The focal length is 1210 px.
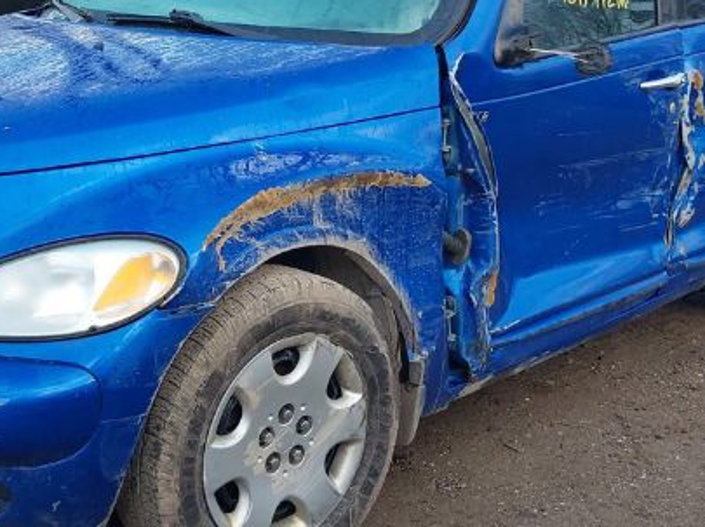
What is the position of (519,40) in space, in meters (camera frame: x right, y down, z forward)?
(0.47, -0.64, 3.49)

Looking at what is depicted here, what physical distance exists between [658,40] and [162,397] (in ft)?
7.40

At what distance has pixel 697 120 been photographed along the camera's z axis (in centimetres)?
426

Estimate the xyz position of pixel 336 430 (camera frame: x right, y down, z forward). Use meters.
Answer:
(-0.04, 0.42, 3.09)

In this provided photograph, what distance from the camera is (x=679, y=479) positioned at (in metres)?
3.94

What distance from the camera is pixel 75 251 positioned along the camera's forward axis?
2560mm

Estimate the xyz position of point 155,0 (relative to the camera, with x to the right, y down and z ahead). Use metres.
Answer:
(-0.63, -0.84, 3.80)

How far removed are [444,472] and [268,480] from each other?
1.02m

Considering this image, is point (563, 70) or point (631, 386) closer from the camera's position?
point (563, 70)

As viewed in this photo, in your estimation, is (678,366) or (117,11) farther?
(678,366)

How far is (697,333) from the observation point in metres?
5.28

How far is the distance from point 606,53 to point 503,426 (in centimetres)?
131

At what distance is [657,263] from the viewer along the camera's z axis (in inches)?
166

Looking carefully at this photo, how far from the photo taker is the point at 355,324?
120 inches

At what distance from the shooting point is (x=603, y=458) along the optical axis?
159 inches

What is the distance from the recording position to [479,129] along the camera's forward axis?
3.37 meters

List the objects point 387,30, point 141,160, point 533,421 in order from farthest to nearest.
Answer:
1. point 533,421
2. point 387,30
3. point 141,160

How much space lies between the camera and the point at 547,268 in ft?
12.3

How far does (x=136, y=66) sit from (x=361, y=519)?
1328 millimetres

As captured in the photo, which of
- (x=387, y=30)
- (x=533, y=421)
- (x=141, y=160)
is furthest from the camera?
(x=533, y=421)

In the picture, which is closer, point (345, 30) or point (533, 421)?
point (345, 30)

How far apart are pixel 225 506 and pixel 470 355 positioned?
0.89 m

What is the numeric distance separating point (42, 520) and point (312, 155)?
106 centimetres
